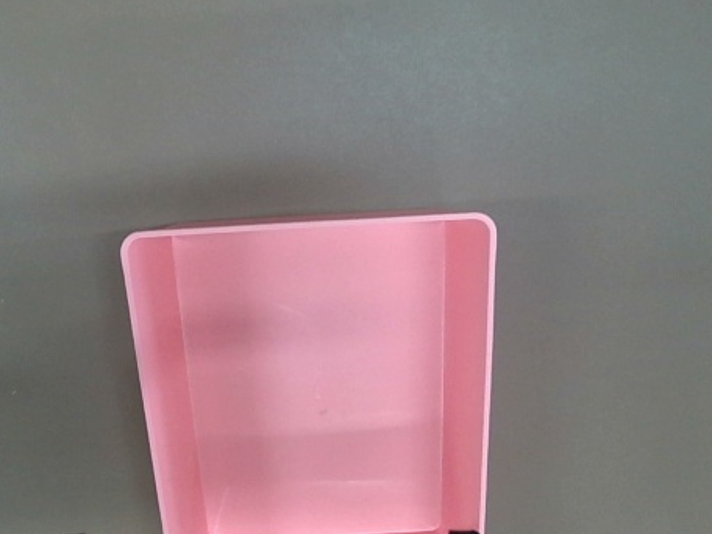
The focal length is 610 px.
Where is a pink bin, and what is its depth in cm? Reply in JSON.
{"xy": [314, 352], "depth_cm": 51.4}
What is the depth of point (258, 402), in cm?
52.8
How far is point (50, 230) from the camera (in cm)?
48.1
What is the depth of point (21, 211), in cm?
47.6
